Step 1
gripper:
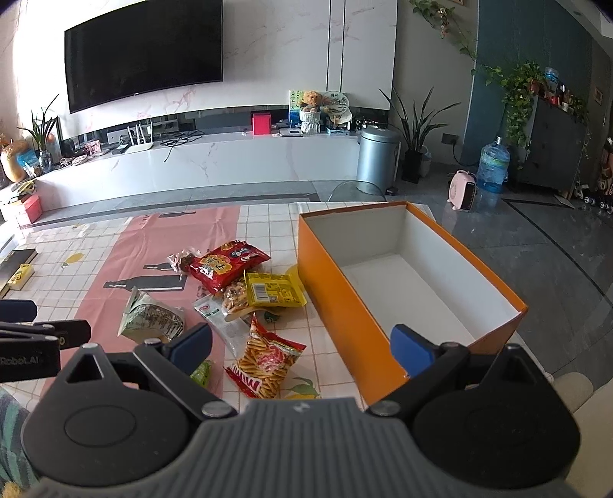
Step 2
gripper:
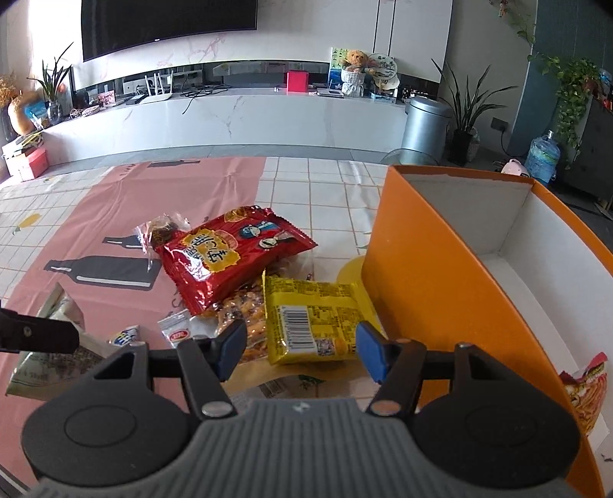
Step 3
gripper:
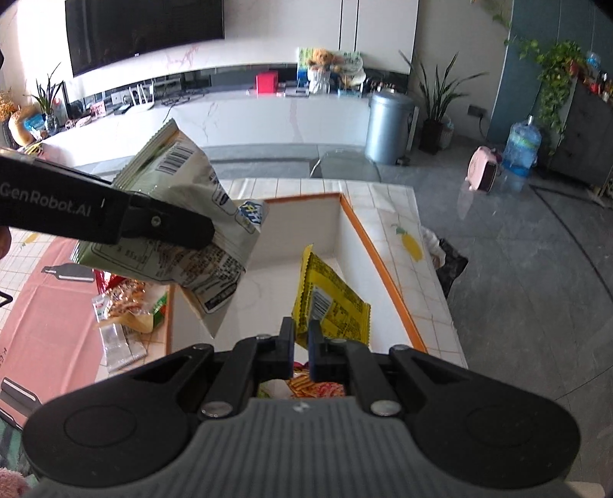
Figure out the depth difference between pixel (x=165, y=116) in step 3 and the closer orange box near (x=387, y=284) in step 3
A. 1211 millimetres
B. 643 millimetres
A
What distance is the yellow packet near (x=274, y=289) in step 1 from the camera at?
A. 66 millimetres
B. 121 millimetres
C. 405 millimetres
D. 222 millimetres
C
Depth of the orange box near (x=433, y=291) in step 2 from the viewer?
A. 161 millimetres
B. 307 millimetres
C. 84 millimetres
A
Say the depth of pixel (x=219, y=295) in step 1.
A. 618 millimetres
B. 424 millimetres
B
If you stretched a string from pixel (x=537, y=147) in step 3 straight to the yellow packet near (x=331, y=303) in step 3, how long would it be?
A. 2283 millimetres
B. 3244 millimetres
A
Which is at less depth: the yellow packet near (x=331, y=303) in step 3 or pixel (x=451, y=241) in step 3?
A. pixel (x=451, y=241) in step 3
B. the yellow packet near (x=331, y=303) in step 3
B
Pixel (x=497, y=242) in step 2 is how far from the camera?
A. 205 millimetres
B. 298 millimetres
B
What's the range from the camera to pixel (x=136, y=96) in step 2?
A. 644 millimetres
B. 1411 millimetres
B
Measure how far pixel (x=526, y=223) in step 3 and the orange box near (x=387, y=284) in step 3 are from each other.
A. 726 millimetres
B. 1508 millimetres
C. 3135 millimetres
B
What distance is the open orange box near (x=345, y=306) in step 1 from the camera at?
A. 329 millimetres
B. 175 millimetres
A
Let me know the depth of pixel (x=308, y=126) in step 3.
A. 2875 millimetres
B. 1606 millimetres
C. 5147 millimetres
B
